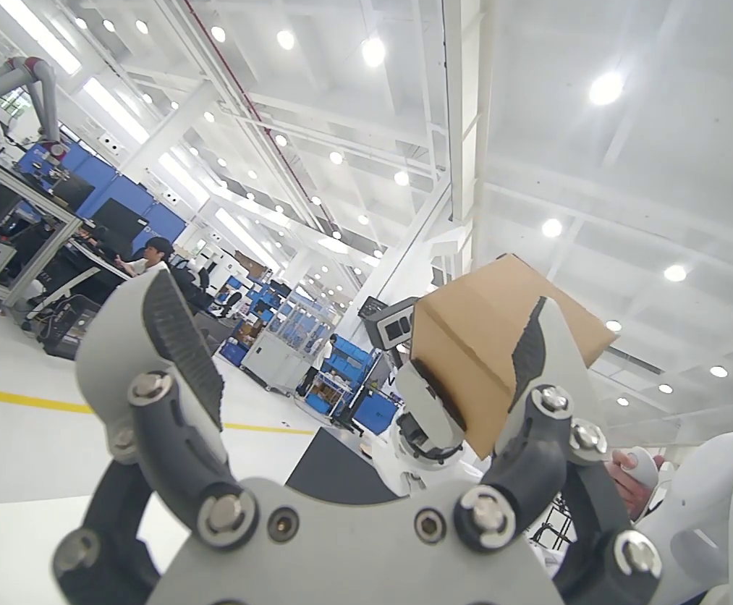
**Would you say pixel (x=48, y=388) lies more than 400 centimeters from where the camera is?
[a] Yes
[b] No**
[b] No

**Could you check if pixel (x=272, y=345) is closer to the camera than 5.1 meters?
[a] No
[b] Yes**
[a] No

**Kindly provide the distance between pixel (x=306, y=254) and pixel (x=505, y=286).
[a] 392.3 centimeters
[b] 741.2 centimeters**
[b] 741.2 centimeters

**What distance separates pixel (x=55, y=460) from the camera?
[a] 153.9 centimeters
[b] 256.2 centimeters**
[a] 153.9 centimeters

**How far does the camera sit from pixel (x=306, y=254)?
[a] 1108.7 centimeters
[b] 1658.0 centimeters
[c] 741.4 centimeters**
[c] 741.4 centimeters

